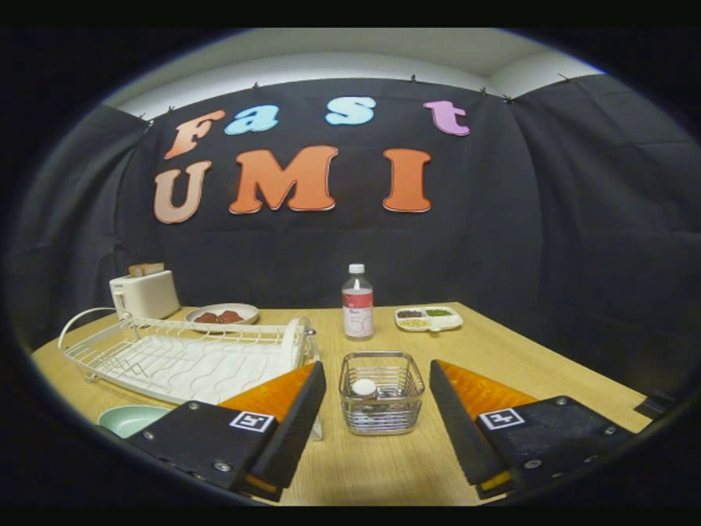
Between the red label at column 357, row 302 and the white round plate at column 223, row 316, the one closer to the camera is the red label.
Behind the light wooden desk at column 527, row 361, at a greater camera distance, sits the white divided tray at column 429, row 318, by 8.7 inches.
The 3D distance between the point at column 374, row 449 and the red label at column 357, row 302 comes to 12.2 inches.
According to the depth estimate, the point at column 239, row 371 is 13.3 inches from the camera.
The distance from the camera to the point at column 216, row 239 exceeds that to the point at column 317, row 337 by 9.3 inches.
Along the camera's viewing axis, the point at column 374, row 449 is 7.4 inches out.
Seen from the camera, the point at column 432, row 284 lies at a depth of 29.8 inches.
